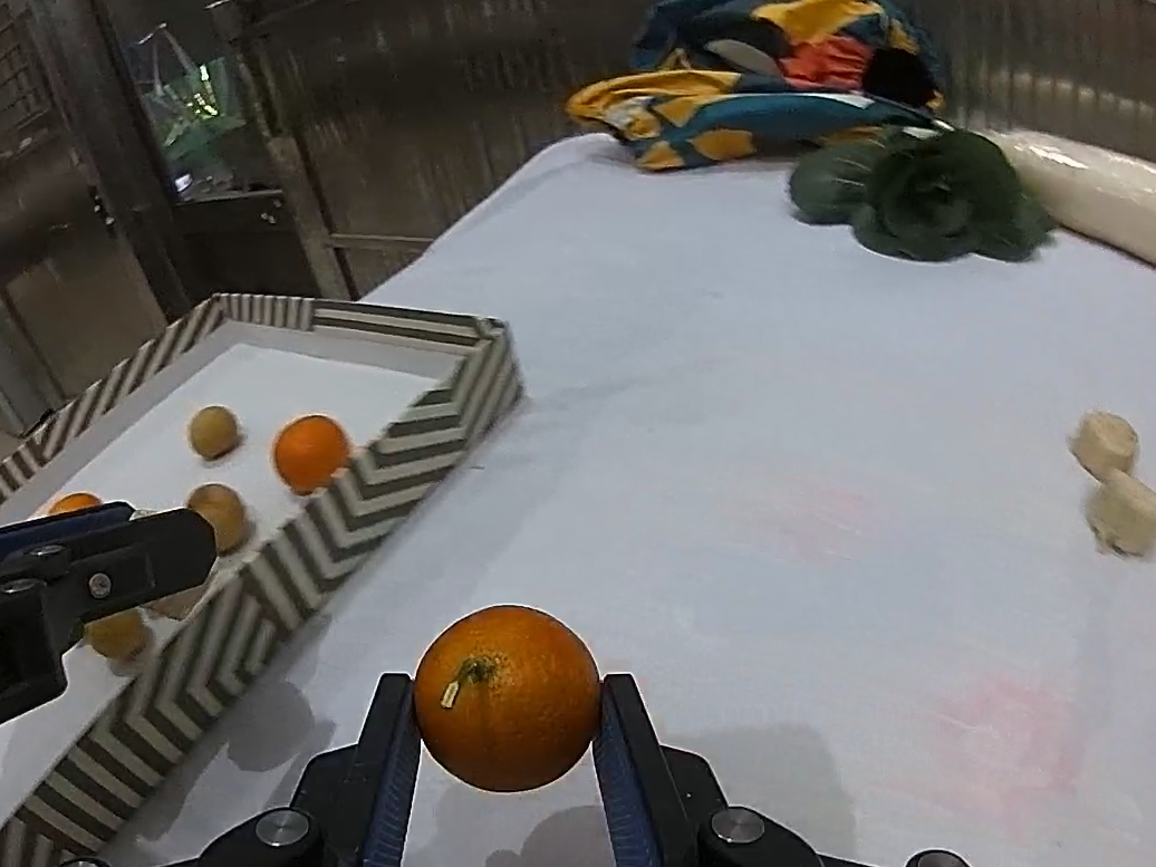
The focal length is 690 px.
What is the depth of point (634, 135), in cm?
47.3
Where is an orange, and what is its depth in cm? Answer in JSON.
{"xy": [509, 684], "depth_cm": 10.5}
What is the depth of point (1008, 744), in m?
0.14
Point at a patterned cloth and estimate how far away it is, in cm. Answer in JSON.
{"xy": [707, 75], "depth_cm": 43.7}
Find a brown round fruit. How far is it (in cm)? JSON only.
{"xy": [211, 427], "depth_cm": 30.5}
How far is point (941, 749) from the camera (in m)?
0.15
